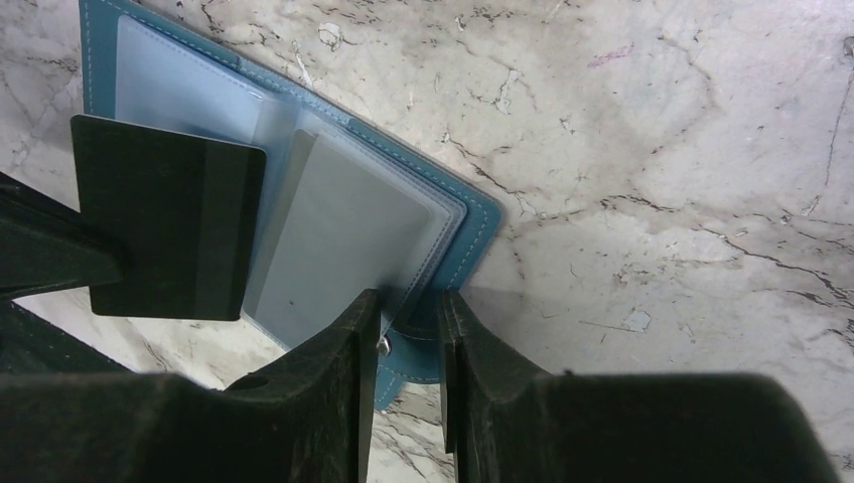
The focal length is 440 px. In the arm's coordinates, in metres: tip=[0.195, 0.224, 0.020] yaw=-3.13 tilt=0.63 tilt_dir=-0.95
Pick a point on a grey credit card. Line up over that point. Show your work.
Grey credit card: pixel (343, 236)
Spot straight below the gripper: (411, 296)
Gap right in the image ≈ -0.025 m
Gap up in the image ≈ 0.018 m
Image right, in the arm's axes = (cos(yaw), sin(yaw)) = (cos(-3.13), sin(-3.13)) = (-1.000, -0.012)
Image up, in the arm's axes = (-sin(yaw), cos(yaw)) = (0.012, -1.000)
Move = gap right * image right + gap up * image up = -0.025 * (-1.000, -0.012) + 0.018 * (0.012, -1.000) = (0.025, -0.018) m
Target = tip + move = (0.195, 0.224) + (0.025, -0.018) = (0.220, 0.206) m
Distance to move = sqrt(0.025^2 + (-0.018)^2) = 0.031 m
Already lined up (within 0.02 m)? 0.031 >= 0.02, so no
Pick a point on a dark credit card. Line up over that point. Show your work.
Dark credit card: pixel (165, 230)
Spot straight below the gripper: (411, 296)
Gap right in the image ≈ -0.086 m
Gap up in the image ≈ 0.020 m
Image right, in the arm's axes = (cos(yaw), sin(yaw)) = (cos(-3.13), sin(-3.13)) = (-1.000, -0.012)
Image up, in the arm's axes = (-sin(yaw), cos(yaw)) = (0.012, -1.000)
Move = gap right * image right + gap up * image up = -0.086 * (-1.000, -0.012) + 0.020 * (0.012, -1.000) = (0.086, -0.019) m
Target = tip + move = (0.195, 0.224) + (0.086, -0.019) = (0.281, 0.205) m
Distance to move = sqrt(0.086^2 + (-0.019)^2) = 0.088 m
Already lined up (within 0.02 m)? 0.088 >= 0.02, so no
